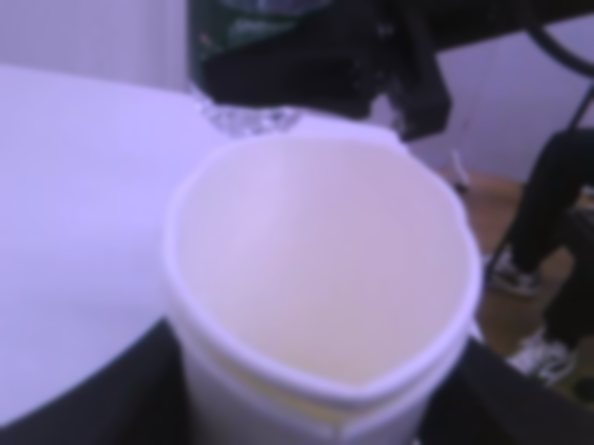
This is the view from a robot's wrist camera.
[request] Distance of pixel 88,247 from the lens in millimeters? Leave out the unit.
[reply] 299
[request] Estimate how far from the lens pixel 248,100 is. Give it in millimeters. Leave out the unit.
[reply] 193
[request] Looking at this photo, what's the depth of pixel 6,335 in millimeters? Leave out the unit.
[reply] 234
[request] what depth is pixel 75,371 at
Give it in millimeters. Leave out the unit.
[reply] 223
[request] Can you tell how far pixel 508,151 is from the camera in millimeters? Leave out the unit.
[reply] 2081
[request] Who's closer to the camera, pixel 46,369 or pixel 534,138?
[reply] pixel 46,369
